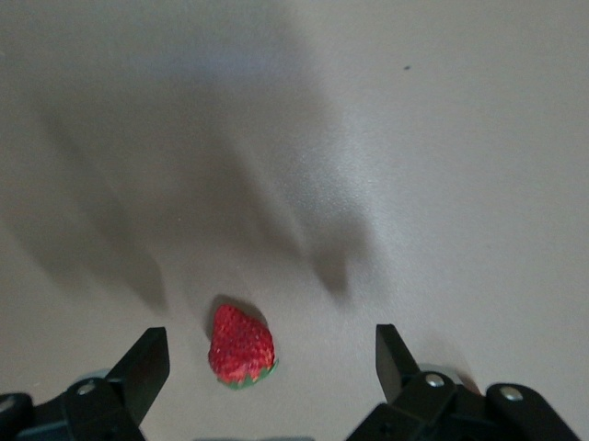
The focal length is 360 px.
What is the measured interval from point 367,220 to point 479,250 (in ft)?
0.19

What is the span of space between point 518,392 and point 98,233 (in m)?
0.17

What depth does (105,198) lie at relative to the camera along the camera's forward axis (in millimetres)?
156

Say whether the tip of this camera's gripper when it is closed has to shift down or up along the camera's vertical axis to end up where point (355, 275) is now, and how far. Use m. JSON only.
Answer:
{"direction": "up", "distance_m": 0.034}

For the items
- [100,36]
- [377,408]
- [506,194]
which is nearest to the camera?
[377,408]

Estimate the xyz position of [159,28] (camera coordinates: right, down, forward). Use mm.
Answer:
(-56, -79, 144)

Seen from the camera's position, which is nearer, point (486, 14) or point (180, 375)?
point (486, 14)

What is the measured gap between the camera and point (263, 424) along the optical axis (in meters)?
0.18

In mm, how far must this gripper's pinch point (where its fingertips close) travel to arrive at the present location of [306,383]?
31

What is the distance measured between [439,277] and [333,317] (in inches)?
2.16

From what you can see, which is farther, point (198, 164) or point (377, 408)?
point (198, 164)

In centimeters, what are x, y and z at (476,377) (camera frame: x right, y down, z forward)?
(9.4, 8.1, 18.5)

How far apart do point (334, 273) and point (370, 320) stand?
0.03m

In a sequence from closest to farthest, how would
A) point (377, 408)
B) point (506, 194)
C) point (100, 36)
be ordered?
point (377, 408), point (100, 36), point (506, 194)

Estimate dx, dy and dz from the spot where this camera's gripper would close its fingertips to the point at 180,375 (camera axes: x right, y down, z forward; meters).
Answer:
(-0.046, 0.016, 0.010)

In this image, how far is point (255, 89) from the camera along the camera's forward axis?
15.1 centimetres

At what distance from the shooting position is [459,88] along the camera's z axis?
15.6 centimetres

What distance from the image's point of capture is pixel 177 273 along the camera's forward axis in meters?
0.16

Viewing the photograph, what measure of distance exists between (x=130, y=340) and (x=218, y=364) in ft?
0.15

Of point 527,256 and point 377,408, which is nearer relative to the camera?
point 377,408

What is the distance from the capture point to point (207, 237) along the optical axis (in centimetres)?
16.2

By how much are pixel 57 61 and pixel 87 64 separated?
0.01 meters

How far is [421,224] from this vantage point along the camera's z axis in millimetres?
167

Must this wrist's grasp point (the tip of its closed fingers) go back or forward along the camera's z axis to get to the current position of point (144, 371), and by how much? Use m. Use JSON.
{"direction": "back", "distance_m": 0.038}

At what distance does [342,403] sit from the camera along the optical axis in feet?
0.60

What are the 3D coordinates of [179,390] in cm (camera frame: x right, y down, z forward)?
(-5.9, 8.4, 17.6)

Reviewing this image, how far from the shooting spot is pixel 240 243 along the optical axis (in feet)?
0.54
